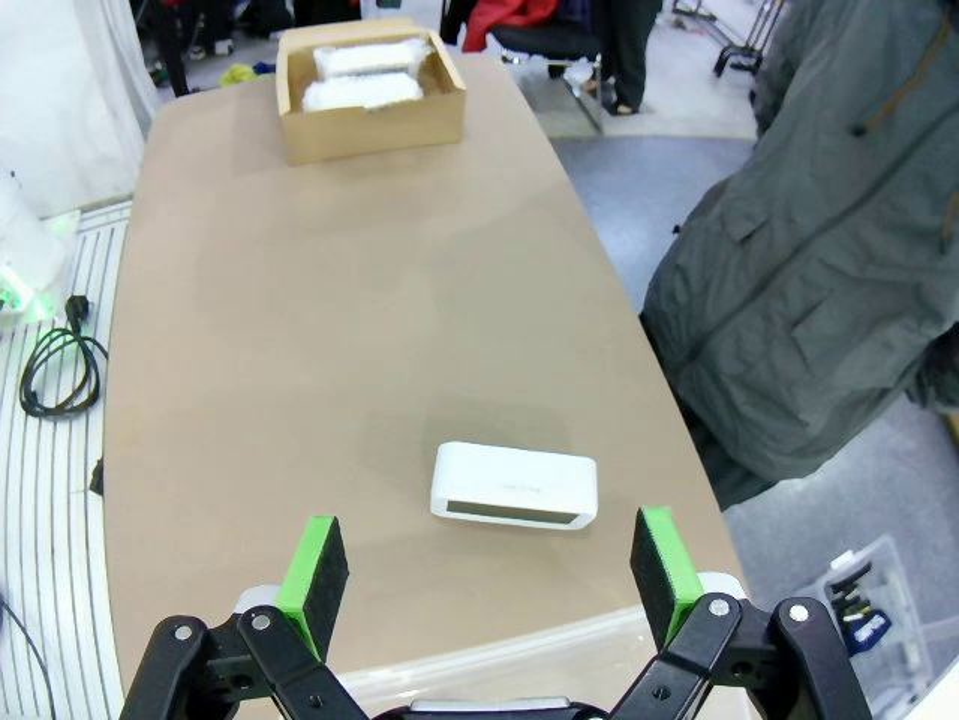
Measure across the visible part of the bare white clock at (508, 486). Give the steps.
Physical size ≈ 13.3 cm
Edge pixels: (434, 477), (597, 497)
Size in pixels = √((597 − 434)² + (497 − 477)²) = 164 px
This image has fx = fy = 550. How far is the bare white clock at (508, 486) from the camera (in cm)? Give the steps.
Distance from the camera = focal length × physical size ÷ size in pixels = 550 × 13.3 ÷ 164 = 44.6 cm
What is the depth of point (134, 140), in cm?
165.3
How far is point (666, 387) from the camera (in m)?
0.565
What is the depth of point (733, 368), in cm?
59.1
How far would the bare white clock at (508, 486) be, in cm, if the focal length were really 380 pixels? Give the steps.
Distance from the camera = focal length × physical size ÷ size in pixels = 380 × 13.3 ÷ 164 = 30.8 cm
